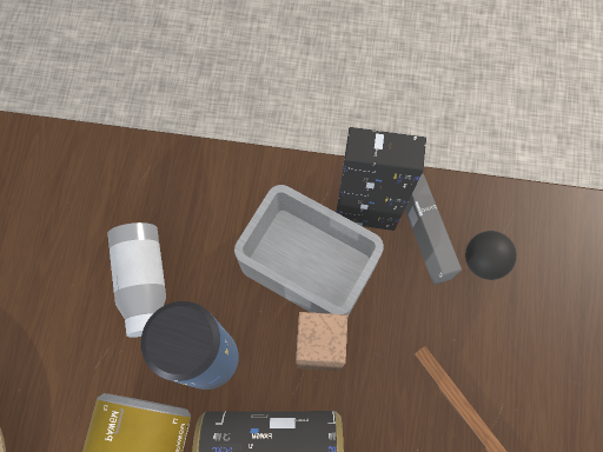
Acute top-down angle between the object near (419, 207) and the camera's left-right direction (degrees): 72
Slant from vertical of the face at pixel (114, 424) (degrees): 74
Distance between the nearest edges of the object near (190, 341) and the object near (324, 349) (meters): 0.05
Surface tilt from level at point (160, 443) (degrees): 42
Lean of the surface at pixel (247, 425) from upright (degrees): 43
